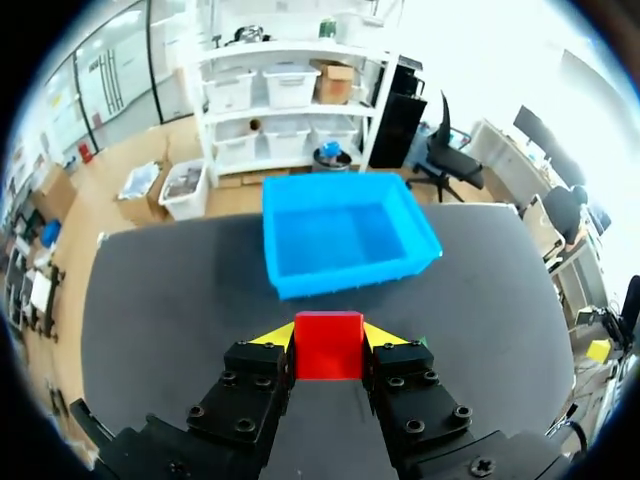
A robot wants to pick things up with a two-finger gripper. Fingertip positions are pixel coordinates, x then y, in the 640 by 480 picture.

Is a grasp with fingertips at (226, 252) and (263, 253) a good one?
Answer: No

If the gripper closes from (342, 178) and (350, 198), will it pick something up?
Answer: Yes

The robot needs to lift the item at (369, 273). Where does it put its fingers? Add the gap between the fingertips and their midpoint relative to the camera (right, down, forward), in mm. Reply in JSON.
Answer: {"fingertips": [[368, 258], [401, 289]], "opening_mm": 61, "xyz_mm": [73, 38, 269]}

